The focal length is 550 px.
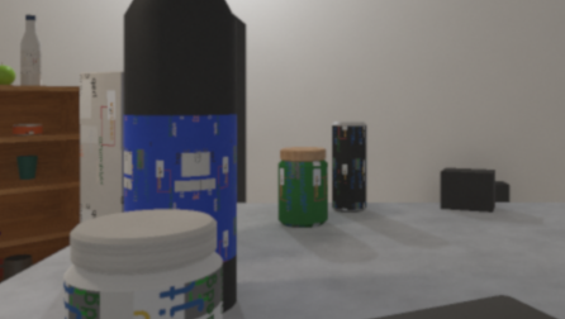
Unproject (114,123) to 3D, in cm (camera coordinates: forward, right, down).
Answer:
(54.9, -15.9, -3.6)

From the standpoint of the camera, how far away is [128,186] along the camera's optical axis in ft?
1.44

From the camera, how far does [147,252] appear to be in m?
0.23

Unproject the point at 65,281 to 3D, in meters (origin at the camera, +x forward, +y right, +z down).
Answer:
(0.246, -0.089, 0.050)

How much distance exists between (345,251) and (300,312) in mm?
177

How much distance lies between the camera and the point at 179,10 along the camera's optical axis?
1.339ft

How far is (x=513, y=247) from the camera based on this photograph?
0.61 metres

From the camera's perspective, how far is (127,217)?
274mm

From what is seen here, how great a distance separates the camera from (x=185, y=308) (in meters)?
0.24

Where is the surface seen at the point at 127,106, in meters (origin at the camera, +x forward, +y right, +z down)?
(0.435, -0.117, -0.041)

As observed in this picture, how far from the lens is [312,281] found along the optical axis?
1.697 ft

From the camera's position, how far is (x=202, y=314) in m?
0.25

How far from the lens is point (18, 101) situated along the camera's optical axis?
82.20 inches
